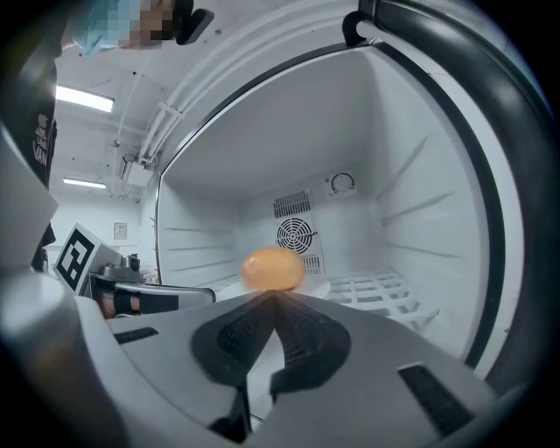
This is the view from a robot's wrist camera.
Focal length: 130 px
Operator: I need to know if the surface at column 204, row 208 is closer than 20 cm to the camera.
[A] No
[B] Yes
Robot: A
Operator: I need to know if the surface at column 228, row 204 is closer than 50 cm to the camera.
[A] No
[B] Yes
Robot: B
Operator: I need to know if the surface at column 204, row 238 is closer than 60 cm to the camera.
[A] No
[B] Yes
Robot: B
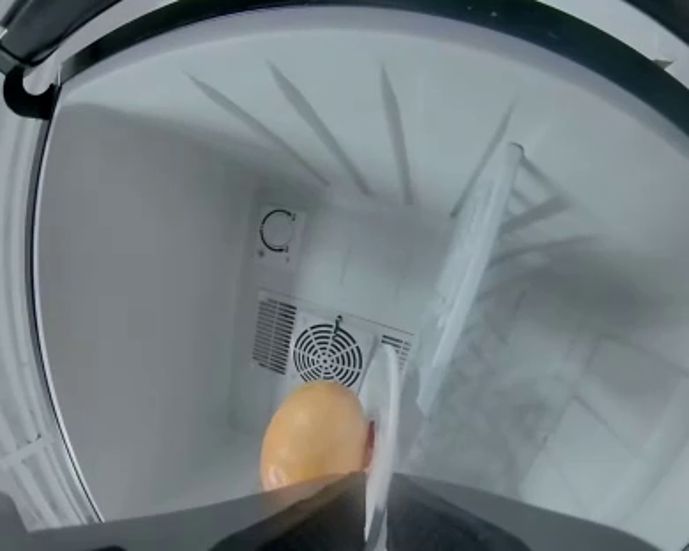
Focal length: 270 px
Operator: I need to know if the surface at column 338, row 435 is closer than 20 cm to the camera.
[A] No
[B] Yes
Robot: B
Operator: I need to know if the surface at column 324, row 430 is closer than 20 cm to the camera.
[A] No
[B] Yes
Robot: B
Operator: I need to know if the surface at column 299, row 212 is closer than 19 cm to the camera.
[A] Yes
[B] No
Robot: B
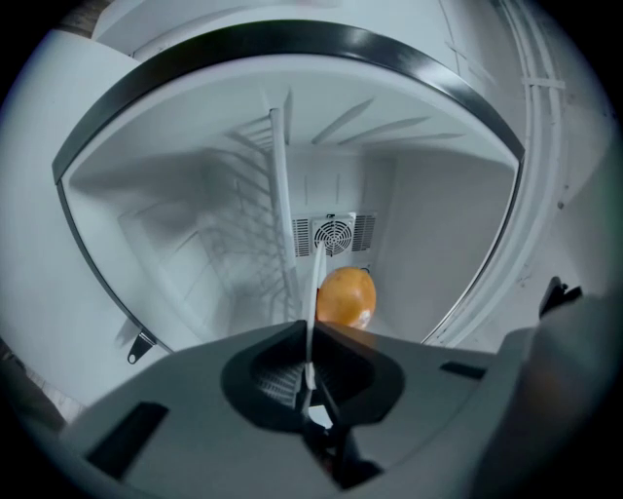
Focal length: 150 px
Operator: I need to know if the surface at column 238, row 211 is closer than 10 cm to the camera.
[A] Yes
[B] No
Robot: B
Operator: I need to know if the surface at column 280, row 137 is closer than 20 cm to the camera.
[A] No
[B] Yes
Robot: B
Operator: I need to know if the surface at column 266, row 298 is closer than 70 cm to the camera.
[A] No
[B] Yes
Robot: B
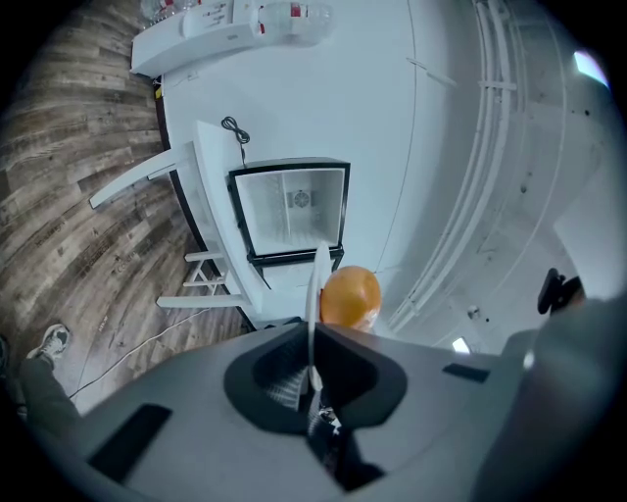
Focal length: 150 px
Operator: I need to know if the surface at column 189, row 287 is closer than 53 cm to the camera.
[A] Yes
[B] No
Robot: B
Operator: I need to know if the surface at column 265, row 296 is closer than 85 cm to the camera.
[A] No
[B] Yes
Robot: A
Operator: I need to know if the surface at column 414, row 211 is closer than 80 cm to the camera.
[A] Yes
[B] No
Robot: B
